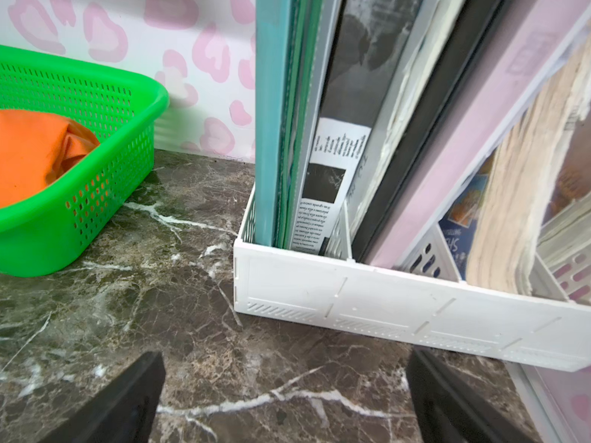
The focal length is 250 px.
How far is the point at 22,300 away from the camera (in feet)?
0.68

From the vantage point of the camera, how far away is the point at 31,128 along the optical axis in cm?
20.2

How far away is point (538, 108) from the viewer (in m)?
0.18

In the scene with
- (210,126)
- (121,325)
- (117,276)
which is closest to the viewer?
(121,325)

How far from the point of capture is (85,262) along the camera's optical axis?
0.24 m

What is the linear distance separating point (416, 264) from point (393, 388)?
0.10m

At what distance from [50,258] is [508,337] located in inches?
15.57

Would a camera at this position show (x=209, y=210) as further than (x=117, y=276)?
Yes

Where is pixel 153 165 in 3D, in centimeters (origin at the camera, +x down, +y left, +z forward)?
(-7.2, 19.7, 33.9)

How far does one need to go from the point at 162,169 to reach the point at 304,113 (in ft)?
0.99

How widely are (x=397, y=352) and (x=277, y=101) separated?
8.97 inches

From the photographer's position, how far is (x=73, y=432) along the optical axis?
0.184 ft

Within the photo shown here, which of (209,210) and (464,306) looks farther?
(209,210)

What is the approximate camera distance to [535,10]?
0.09m

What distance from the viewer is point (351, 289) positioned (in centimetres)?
19.4

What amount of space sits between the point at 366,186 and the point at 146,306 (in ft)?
0.69

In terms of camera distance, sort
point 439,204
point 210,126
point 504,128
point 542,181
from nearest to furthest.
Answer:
point 504,128
point 439,204
point 542,181
point 210,126

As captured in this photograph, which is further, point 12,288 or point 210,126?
point 210,126

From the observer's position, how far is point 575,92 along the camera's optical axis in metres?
0.18

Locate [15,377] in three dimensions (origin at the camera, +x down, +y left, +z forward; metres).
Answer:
(0.105, 0.203, 0.172)

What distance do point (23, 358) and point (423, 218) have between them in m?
0.30

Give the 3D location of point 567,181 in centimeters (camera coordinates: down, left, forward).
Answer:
(-3.4, -24.6, 24.2)

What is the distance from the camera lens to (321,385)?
20.7cm
